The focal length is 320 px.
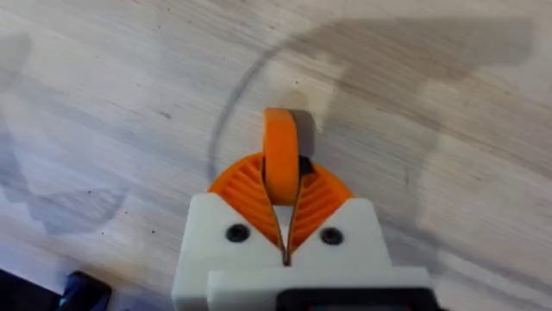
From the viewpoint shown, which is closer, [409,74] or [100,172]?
[409,74]

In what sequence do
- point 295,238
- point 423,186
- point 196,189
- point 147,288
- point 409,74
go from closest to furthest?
point 295,238
point 409,74
point 423,186
point 196,189
point 147,288

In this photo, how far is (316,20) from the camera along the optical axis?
8.81 inches

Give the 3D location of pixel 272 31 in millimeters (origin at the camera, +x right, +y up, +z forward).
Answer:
(-6, 87, 230)

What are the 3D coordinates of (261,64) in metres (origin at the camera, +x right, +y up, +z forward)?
(-0.014, 0.065, 0.238)

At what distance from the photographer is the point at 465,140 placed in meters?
0.236

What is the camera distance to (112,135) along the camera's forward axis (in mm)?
271

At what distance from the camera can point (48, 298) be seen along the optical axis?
0.336 metres

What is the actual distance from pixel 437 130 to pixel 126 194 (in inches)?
10.58

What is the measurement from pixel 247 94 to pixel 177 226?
14.1 cm

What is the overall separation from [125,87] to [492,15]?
0.273m

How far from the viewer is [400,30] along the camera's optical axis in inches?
8.62

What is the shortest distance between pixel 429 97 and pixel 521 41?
6.7 cm

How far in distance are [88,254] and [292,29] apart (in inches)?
11.40

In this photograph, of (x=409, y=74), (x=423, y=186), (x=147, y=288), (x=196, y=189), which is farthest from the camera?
(x=147, y=288)

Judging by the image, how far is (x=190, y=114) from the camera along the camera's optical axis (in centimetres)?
25.7

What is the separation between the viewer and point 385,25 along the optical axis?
0.719 feet

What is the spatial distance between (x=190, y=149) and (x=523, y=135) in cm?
25.6

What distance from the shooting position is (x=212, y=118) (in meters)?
0.256

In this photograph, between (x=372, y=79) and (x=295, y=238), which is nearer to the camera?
(x=295, y=238)

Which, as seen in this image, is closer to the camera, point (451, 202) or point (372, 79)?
point (372, 79)

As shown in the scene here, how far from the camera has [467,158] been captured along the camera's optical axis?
239 millimetres

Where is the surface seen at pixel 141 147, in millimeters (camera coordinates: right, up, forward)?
(-119, 3, 271)
